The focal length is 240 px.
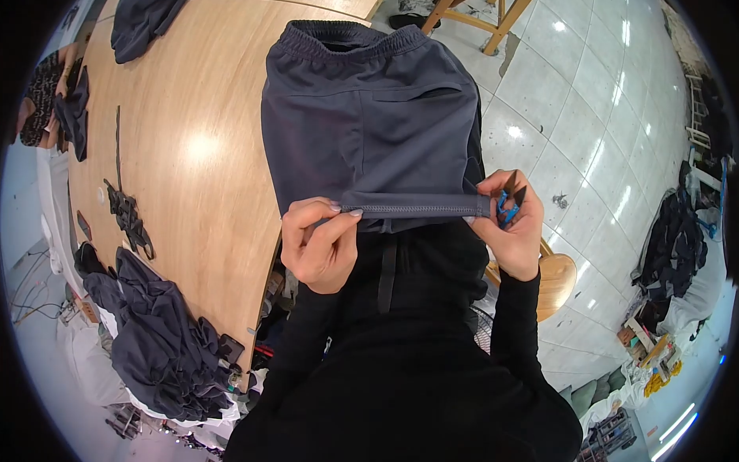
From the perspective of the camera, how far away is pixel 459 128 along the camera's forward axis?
0.898ft

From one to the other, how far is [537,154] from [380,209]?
1246mm

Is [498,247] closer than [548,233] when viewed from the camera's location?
Yes

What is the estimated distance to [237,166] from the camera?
1.169 feet

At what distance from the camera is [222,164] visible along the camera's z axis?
1.164ft

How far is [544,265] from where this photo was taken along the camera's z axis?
0.589 m

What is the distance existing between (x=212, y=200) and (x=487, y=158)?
3.863 ft

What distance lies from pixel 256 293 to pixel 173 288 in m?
0.302

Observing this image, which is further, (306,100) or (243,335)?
(243,335)

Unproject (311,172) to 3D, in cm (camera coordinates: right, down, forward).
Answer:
(-8.8, -8.8, 35.2)

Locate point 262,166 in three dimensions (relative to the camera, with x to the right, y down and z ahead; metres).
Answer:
(-0.172, -0.103, 0.356)

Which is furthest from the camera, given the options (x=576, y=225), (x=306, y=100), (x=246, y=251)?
(x=576, y=225)

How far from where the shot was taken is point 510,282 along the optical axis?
1.000 ft

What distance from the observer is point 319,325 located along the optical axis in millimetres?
365

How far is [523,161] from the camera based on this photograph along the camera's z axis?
106.1 centimetres

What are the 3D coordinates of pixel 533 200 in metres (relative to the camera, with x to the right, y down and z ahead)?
(0.184, -0.034, 0.227)

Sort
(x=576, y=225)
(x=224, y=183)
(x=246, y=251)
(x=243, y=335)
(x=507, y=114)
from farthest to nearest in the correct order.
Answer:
(x=576, y=225)
(x=507, y=114)
(x=243, y=335)
(x=246, y=251)
(x=224, y=183)

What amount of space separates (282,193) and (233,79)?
0.217m

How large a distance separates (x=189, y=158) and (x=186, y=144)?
0.096 ft

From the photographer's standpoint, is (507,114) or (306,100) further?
(507,114)

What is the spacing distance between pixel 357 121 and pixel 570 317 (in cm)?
258.6

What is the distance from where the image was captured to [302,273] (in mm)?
241

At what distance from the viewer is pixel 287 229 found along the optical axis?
0.751 ft
